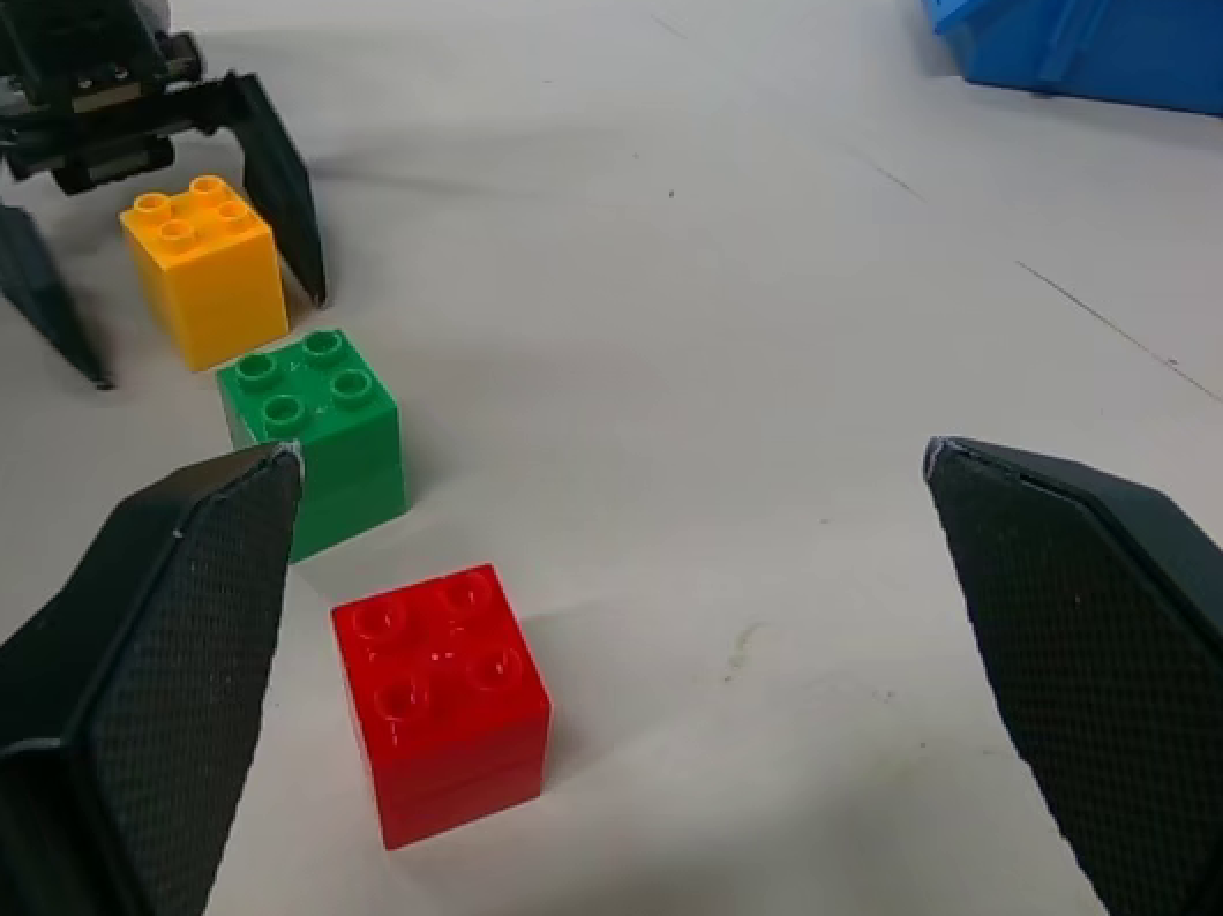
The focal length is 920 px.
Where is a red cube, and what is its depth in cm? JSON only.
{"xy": [441, 700], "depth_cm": 14.6}
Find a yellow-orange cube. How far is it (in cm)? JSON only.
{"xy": [204, 266], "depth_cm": 22.8}
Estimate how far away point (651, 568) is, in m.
0.205
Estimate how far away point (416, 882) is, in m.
0.155
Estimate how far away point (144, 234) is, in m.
0.230
